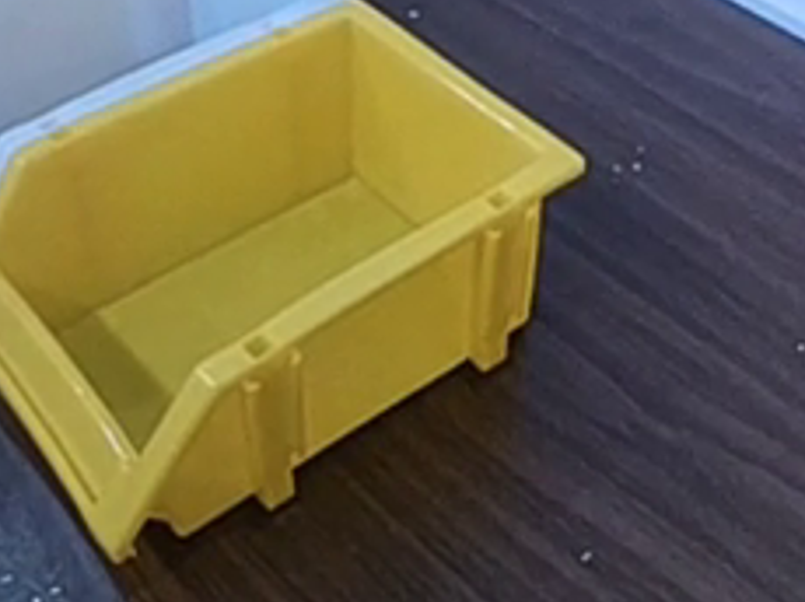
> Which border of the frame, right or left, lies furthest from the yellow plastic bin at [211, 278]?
Right
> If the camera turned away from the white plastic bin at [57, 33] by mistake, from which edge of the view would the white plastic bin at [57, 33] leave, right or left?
Left
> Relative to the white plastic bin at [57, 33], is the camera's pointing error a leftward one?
No
